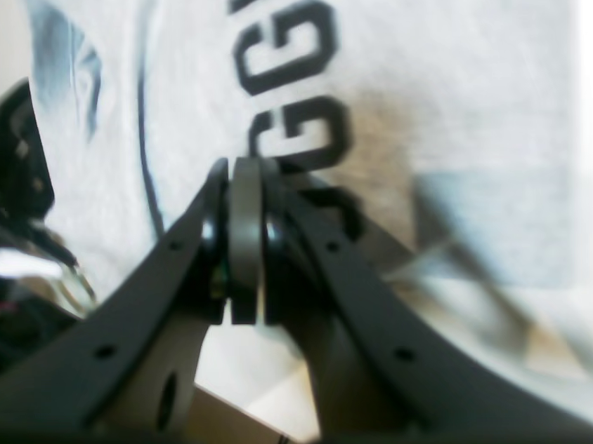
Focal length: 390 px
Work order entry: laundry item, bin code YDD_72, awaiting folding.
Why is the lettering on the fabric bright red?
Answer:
The lettering isn't red; it's dark grey or black.
Determine the distance from pixel 234,396 to the point near 435,105.
Answer:
0.193 meters
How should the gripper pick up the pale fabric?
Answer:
Pinch a fold gently and lift slowly.
Camera-to-point near 435,105 range?
Answer:
0.124 meters
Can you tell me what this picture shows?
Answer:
A blurry close-up shows dark gripper fingers over a pale grey-white piece of fabric with dark printed lettering, with a brown surface partly visible at the bottom.
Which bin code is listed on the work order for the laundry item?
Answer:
YDD_72
